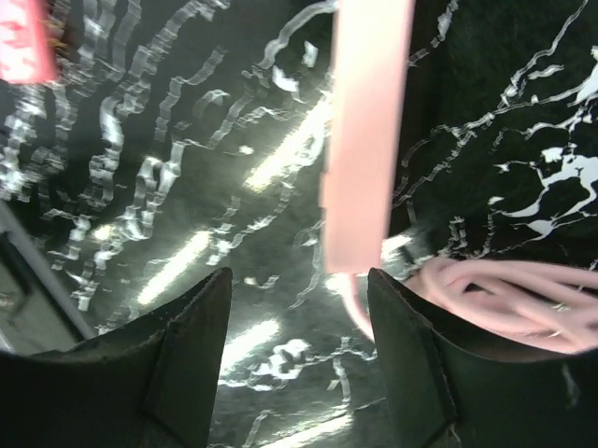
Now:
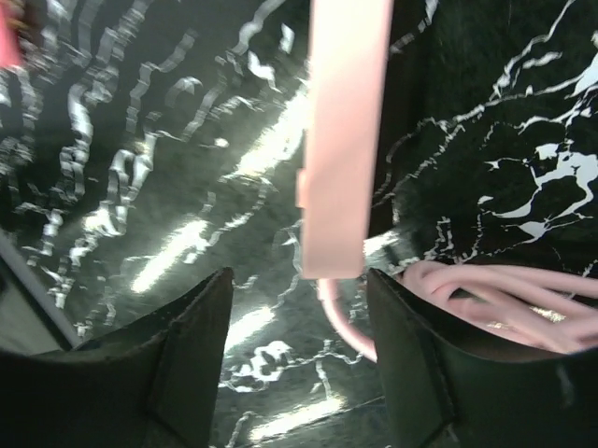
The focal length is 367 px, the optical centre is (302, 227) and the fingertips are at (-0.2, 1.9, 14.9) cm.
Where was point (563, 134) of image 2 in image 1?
[567, 139]
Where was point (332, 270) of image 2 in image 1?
[353, 264]
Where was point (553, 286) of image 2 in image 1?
[562, 279]
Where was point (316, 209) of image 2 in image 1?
[340, 208]
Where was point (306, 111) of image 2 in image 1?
[327, 120]
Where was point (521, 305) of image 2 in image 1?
[533, 298]
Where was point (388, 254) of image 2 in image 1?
[403, 253]
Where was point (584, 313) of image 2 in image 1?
[592, 302]
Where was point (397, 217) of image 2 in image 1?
[413, 218]
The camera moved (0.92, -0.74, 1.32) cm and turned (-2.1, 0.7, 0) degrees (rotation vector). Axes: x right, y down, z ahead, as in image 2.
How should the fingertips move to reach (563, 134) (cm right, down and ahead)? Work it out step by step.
Same point in image 1: (567, 139)
Lens distortion: small
Corrected for the turn = (567, 139) rotated by (2.1, -0.7, 0) degrees = (563, 125)
Disparity in y = 125 - 134 = -9 px, too small to triangulate
Depth by eye ≈ 14.6 cm
Right of the camera ≈ 10.5 cm
Down from the camera ≈ -3.8 cm
From the fingertips = (right, down, depth) - fingertips = (10.5, -3.8, 14.6) - (-0.2, 1.9, 14.9) = (10.7, -5.7, -0.3) cm
Between the fingers? no
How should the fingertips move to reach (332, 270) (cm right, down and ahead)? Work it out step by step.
Same point in image 1: (353, 264)
Lens distortion: small
Corrected for the turn = (353, 264) rotated by (2.1, -0.7, 0) degrees = (348, 250)
Disparity in y = 250 - 270 = -20 px
Pixels from centre = 250 - 227 = 23 px
Depth = (focal length * move down - pixels from centre * move ahead) / disparity = (367 * (-0.74) - 23 * 1.32) / (-20) = (-271.58 - 30.36) / (-20) = -301.94 / (-20) = 15.1 cm
Right of the camera = (x - centre x) * depth / focal length = (332 - 302) * 15.1 / 367 = 1.2 cm
Down from the camera = (y - centre y) * depth / focal length = (270 - 227) * 15.1 / 367 = 1.8 cm
From the fingertips = (right, down, depth) - fingertips = (1.2, 1.8, 15.1) - (-0.2, 1.9, 14.9) = (1.4, -0.1, 0.2) cm
Between the fingers? yes
